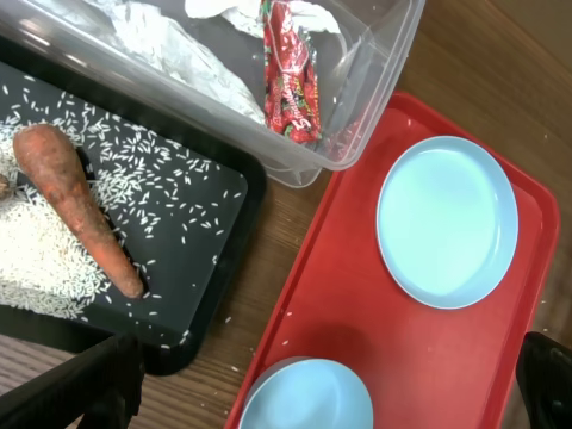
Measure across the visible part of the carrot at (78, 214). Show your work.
Actual size ≈ 13.9 cm
Edges: (29, 127), (125, 295)
Size in pixels = sqrt((125 - 29)^2 + (295 - 127)^2) = 193 px
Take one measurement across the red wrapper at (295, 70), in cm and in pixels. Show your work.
Actual size ≈ 4.6 cm
Edges: (265, 73), (314, 69)
Size in pixels = sqrt((314 - 265)^2 + (73 - 69)^2) = 49 px
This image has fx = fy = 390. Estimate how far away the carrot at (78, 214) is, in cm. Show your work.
Depth = focal length * actual size / size in pixels = 390 * 13.9 / 193 = 28.1 cm
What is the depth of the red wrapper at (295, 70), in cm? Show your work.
Depth = focal length * actual size / size in pixels = 390 * 4.6 / 49 = 36.6 cm
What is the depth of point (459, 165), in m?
0.44
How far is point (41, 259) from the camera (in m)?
0.29
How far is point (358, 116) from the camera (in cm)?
31.7
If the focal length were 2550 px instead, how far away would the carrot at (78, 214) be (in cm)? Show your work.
Depth = focal length * actual size / size in pixels = 2550 * 13.9 / 193 = 183.7 cm
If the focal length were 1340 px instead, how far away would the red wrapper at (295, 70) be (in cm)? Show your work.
Depth = focal length * actual size / size in pixels = 1340 * 4.6 / 49 = 125.8 cm
